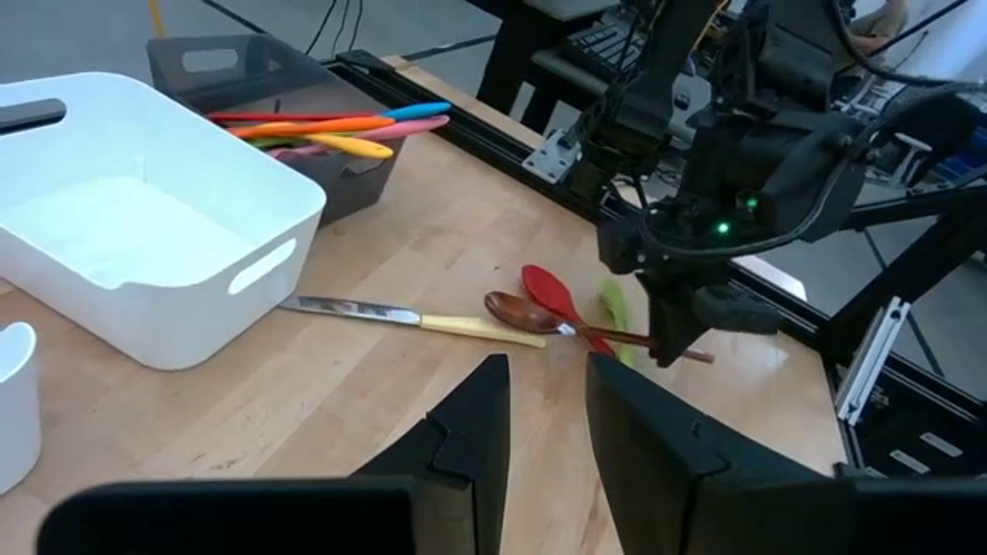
Using the wrist camera's axes, express the position of the white bin at x=159, y=218 relative to the red spatula at x=549, y=293 as left/right, up/down and forward/back distances. Left 30.4cm, up 5.9cm, back 9.7cm
Imagine someone sliding the wooden spoon at x=512, y=309 over to the white bin at x=159, y=218. Right or left, in the image? Left
which way does the wooden spoon at x=512, y=309 move in the image to get to the white bin at x=159, y=218, up or down? Up
